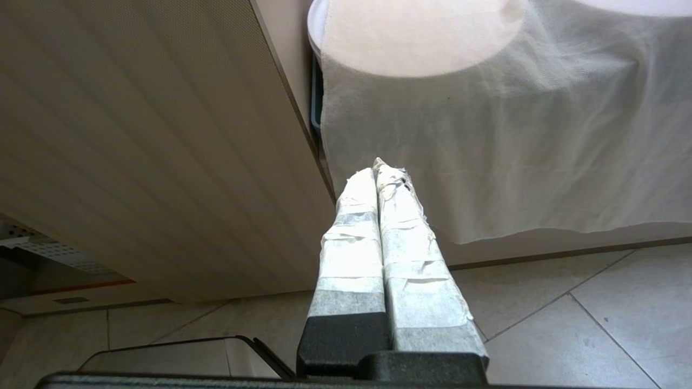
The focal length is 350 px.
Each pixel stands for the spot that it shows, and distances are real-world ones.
The distance from the spot at (374, 146) to the spot at (167, 323) is 67.9 cm.
From the look of it, the spot at (62, 186) is 39.4 cm from the camera.
The z-distance from the camera to the spot at (374, 146) is 38.2 cm.
Seen from the camera, of the spot at (511, 345) and the spot at (225, 20) the further one is the spot at (511, 345).
In this image, the depth of the spot at (485, 232) is roughly 50.1 cm.
